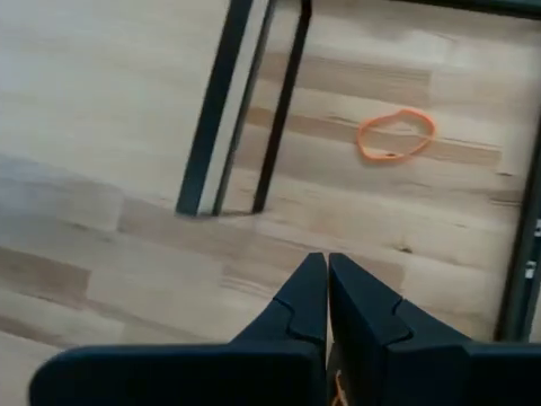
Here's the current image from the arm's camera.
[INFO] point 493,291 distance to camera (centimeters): 31.1
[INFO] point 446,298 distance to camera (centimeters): 32.0
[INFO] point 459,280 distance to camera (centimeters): 31.8
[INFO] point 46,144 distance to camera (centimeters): 23.6
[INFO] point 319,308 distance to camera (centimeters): 7.0
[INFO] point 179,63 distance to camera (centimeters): 21.9
